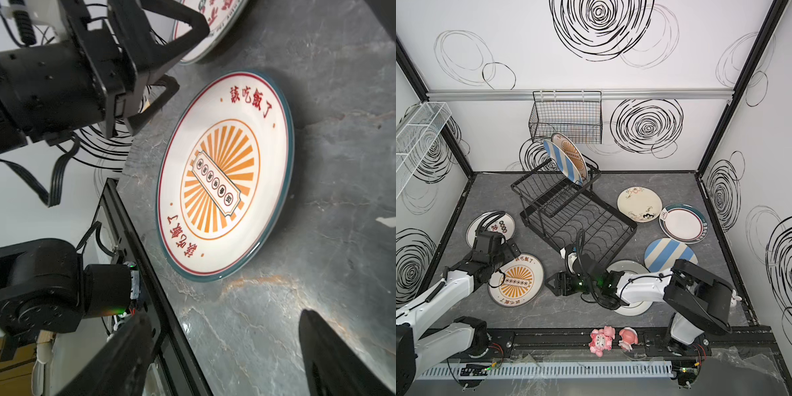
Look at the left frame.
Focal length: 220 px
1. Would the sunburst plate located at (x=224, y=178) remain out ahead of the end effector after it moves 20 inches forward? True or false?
False.
